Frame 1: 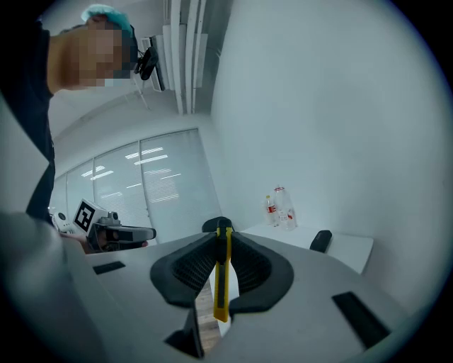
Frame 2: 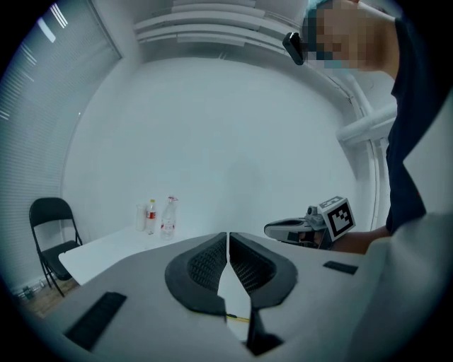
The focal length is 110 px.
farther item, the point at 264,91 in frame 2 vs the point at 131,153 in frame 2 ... point at 264,91 in frame 2
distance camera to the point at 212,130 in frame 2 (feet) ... 2.6
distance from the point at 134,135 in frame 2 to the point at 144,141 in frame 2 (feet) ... 0.5
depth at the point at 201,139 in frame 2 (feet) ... 2.5
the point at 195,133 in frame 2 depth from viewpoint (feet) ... 2.5
